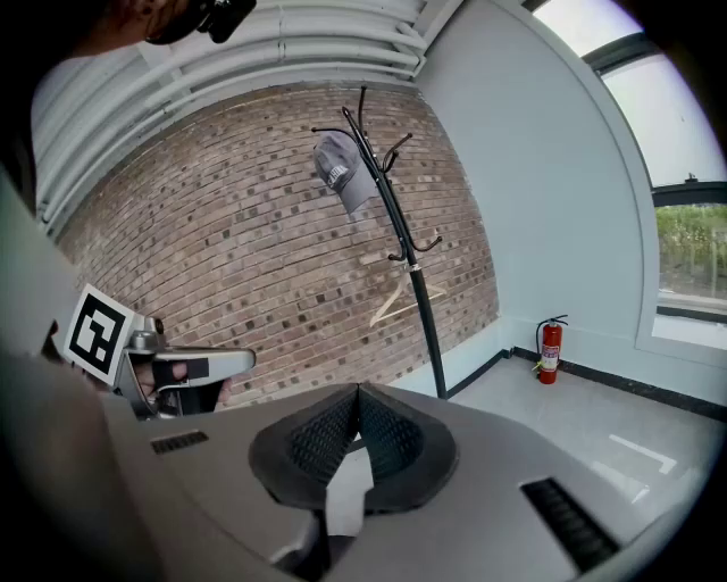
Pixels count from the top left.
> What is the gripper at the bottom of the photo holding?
Nothing
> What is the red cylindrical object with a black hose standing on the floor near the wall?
It is a fire extinguisher.
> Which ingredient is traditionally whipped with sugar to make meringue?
Egg whites are traditionally whipped with sugar to make meringue.
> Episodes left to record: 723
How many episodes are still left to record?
There are 723 episodes left to record.
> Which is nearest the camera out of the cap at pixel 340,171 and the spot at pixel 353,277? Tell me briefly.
Going with the cap at pixel 340,171.
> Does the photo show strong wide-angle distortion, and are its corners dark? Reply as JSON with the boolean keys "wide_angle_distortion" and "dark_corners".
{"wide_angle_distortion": true, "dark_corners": true}
